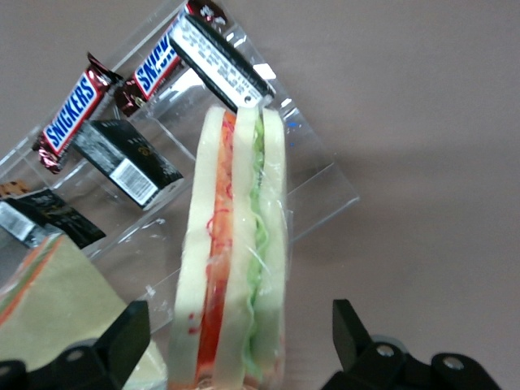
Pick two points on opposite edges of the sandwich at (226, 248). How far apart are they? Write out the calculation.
Real size ≈ 5.0 cm
Edges: (183, 247), (286, 250)
Size in the image = sqrt((286 - 183)^2 + (250 - 247)^2) = 103 px
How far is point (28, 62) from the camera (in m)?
0.367
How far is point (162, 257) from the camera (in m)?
0.402
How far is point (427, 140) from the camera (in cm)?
33.4
